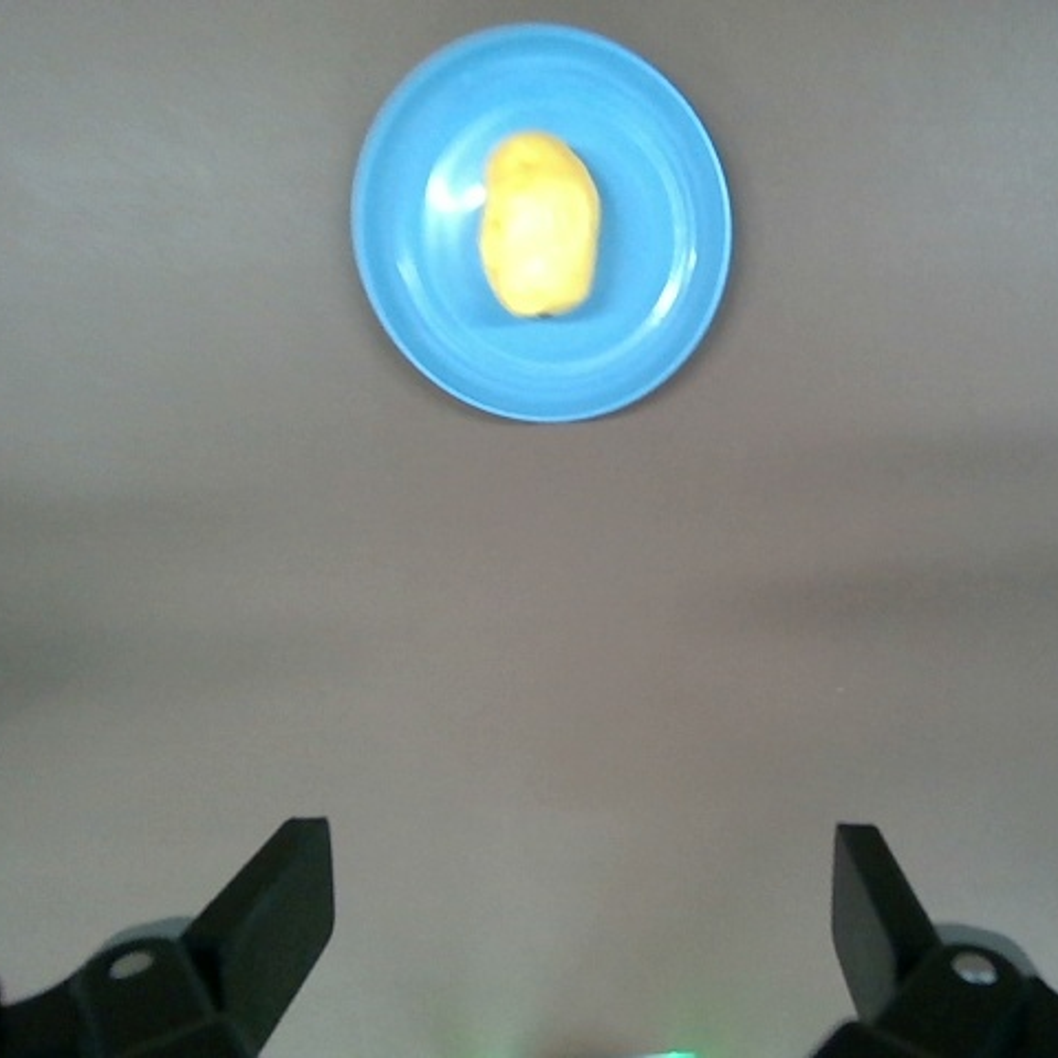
What's the as-the-crow-flies distance from the blue plate @ (662, 285) to the potato @ (538, 223)? Use a full sentence.
The 3D distance between the blue plate @ (662, 285) and the potato @ (538, 223) comes to 8.3 cm.
narrower than 4 cm, the potato @ (538, 223)?
nope
Can you estimate how long the potato @ (538, 223) is? Use a full sentence.
Measured end to end, the potato @ (538, 223) is approximately 9.0 cm.
